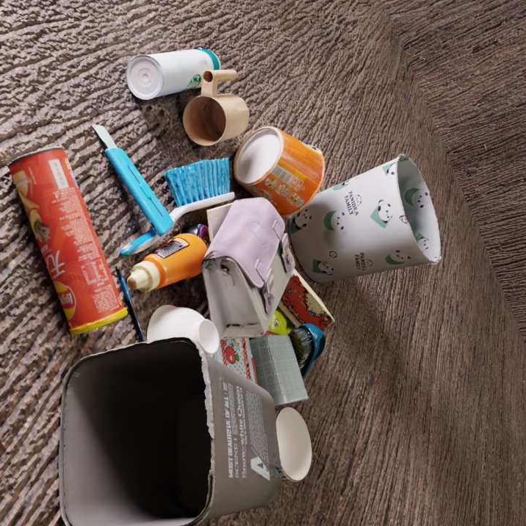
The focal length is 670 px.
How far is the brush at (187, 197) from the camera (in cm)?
103.6
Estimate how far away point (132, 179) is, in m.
0.94
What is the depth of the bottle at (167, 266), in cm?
95.8
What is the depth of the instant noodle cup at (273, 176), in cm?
125.5
